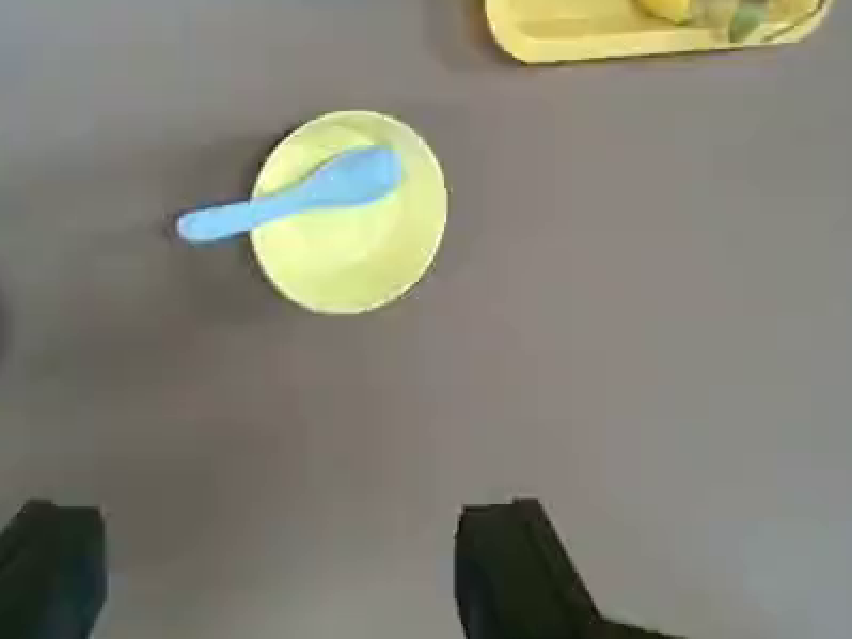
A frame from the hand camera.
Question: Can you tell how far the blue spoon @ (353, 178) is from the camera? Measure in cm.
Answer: 49.7 centimetres

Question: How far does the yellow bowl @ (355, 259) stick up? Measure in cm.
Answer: 3.9 centimetres

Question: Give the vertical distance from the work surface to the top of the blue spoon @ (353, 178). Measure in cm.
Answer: 4.6 centimetres

